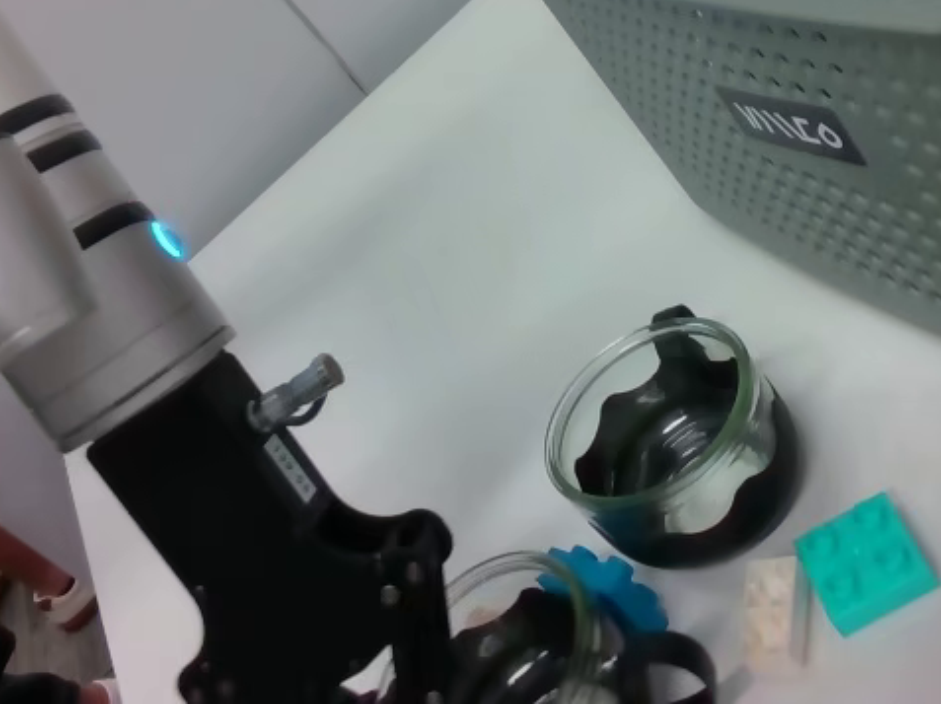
Q: If the teal block at (x=865, y=564) marks the destination, how far should the small white block at (x=776, y=590) travel left/right, up/down and forward/back as the camera sees it?
A: left: 23mm, up: 11mm, back: 12mm
B: right: 23mm, up: 11mm, back: 12mm
A: B
Q: Is the width of the teal block at (x=865, y=564) smaller than 46mm?
A: No
B: Yes
A: B
